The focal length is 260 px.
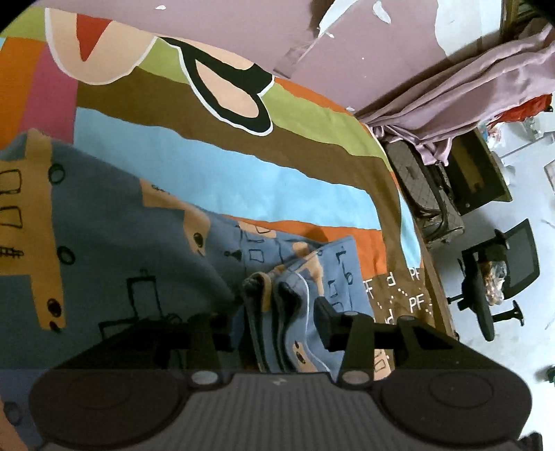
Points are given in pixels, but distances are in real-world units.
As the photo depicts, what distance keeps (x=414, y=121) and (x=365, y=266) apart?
18.35 inches

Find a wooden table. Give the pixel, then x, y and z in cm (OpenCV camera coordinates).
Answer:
(482,177), at (67.1, -20.3, 64.1)

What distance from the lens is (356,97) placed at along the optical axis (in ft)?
1.681

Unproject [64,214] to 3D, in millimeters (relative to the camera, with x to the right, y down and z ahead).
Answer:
(-97, -11, 86)

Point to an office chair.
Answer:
(523, 260)

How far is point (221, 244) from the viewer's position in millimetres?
155

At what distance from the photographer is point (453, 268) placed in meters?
1.654

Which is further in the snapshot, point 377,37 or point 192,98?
point 377,37

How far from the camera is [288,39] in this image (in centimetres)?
29.2

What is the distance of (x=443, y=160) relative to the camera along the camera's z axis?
61.0 centimetres

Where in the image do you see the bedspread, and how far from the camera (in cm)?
[243, 187], 19.7 cm

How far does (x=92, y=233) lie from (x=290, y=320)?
11.4cm

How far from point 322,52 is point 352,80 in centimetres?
13.1

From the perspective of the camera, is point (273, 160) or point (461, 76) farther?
point (461, 76)

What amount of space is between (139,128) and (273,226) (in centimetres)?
12.7

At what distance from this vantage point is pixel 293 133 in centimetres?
29.5

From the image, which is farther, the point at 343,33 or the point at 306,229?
the point at 343,33

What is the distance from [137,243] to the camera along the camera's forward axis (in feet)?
0.368

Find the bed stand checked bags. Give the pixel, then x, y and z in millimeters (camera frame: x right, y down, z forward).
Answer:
[427, 194], at (372, -111, 571)

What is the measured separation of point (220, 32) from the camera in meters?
0.241

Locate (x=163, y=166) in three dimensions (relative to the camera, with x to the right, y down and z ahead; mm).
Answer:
(-72, -45, 145)
